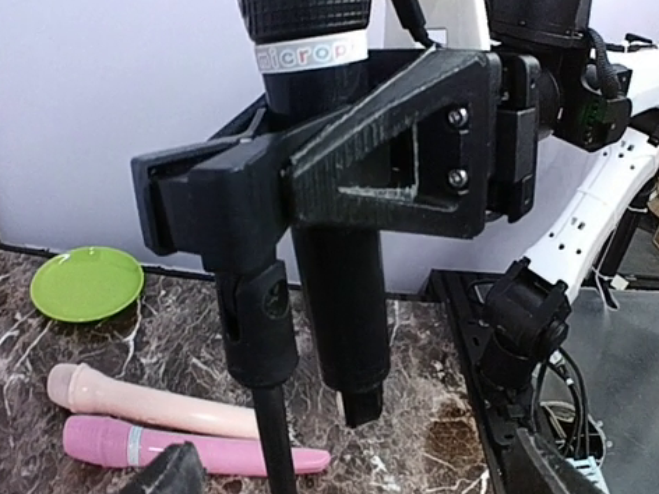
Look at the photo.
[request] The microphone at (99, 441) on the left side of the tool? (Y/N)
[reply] Y.
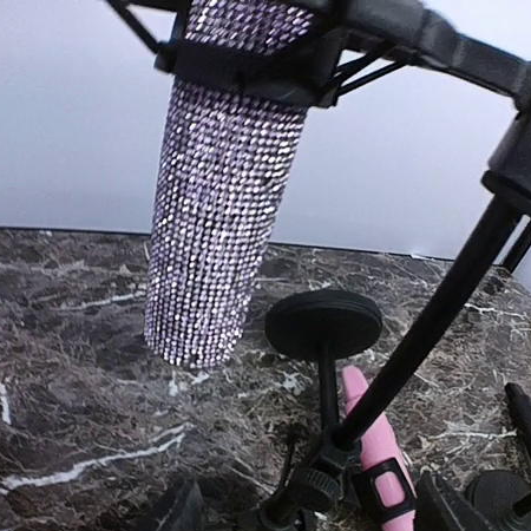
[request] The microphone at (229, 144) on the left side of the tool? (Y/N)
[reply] Y.
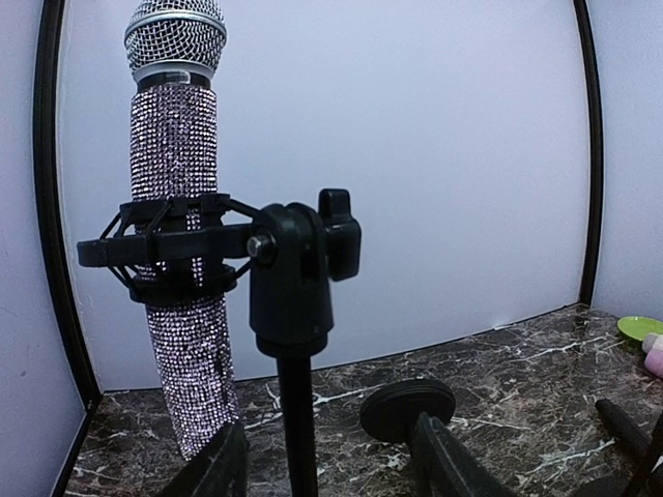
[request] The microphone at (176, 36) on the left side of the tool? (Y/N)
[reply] Y.
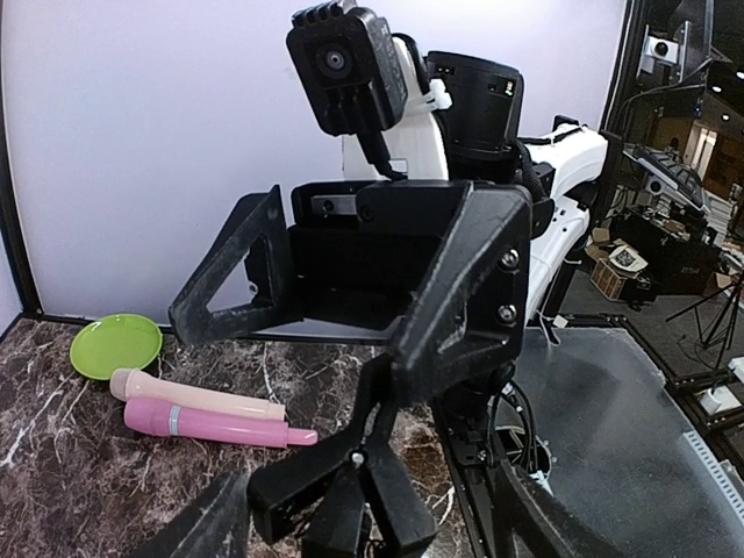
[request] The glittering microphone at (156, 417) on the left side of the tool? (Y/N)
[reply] Y.
